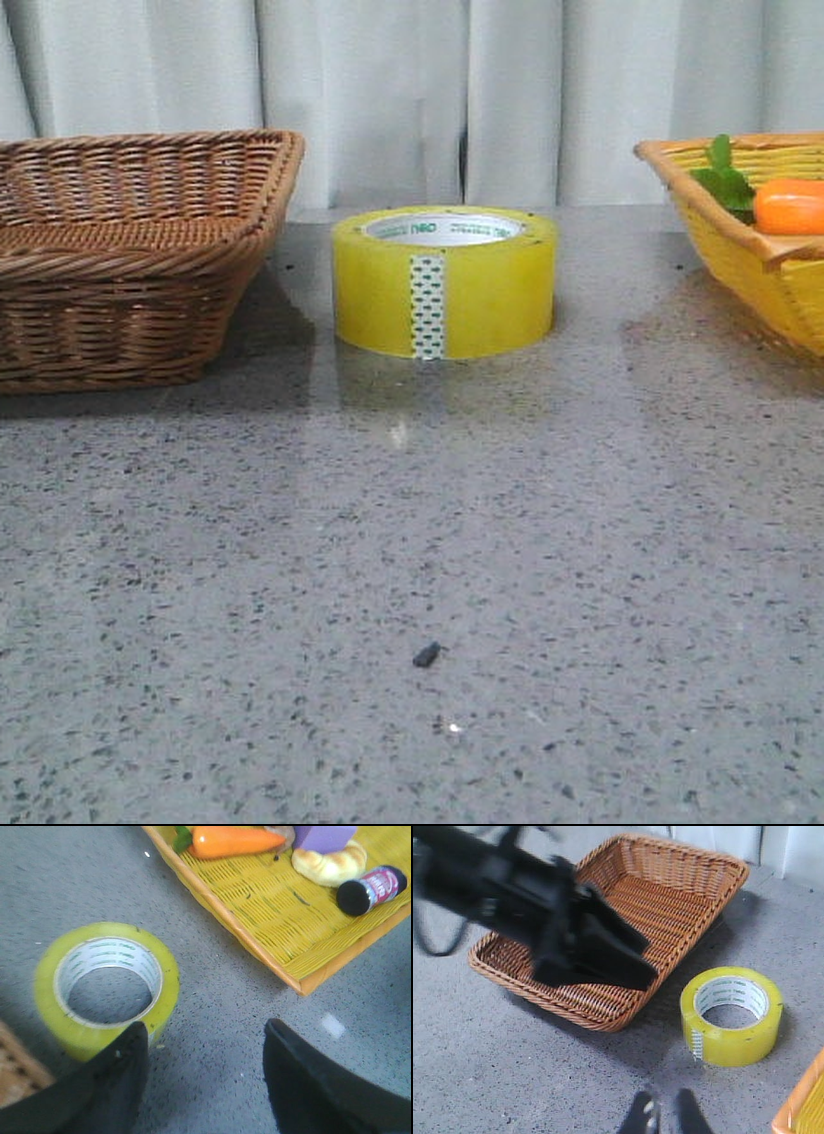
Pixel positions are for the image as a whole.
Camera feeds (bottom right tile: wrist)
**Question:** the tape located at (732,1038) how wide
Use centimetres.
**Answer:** About 10.7 centimetres.

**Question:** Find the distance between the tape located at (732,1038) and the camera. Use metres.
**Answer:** About 0.466 metres.

